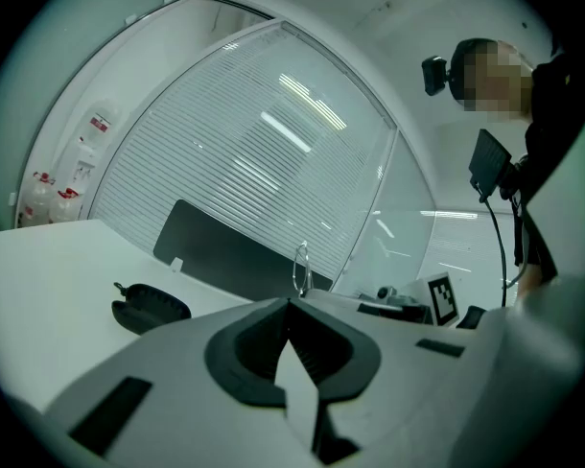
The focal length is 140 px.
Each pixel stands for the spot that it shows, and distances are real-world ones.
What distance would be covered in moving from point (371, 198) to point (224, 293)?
0.918m

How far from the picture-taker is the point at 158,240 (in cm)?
38.3

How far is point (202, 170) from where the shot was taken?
17.16 inches

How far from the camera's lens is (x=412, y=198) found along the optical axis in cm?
108.2

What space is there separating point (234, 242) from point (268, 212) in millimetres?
173

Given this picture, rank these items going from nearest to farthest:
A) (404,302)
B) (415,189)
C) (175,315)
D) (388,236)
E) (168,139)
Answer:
(404,302)
(175,315)
(168,139)
(388,236)
(415,189)

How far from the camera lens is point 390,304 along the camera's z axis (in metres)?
0.147

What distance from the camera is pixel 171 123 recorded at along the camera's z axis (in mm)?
351

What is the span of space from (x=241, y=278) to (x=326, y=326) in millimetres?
522

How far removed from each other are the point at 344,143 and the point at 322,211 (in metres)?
0.416

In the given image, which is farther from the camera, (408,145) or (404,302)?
(408,145)

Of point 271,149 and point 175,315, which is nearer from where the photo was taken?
point 175,315

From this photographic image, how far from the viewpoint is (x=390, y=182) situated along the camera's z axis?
0.895 meters

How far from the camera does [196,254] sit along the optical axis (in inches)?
17.53

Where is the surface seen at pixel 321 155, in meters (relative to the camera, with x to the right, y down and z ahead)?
(0.143, -0.374, 0.636)

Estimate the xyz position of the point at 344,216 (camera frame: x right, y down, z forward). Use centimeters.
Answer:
(27.3, -9.2, 73.2)

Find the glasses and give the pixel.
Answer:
(301, 269)

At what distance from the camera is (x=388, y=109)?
816mm
